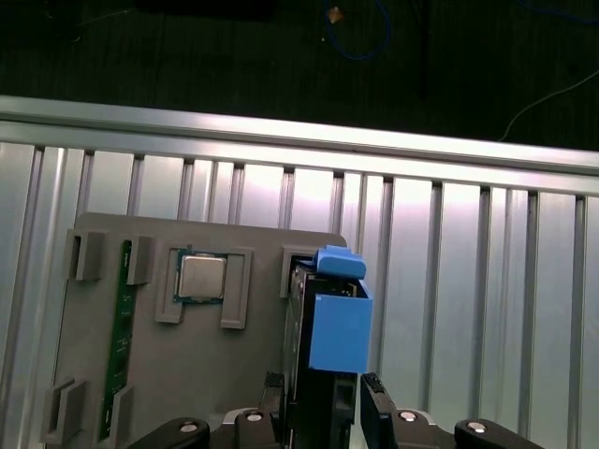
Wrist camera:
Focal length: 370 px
Prompt: If you stuck a marker halfway between the chip at (201, 277) and the disk, which side of the marker would the disk be on, right or left?
Response: right

Prompt: Someone faces the lens and wants the disk. Starting from the chip at (201, 277), which way should they reach, their left or right?
Response: left

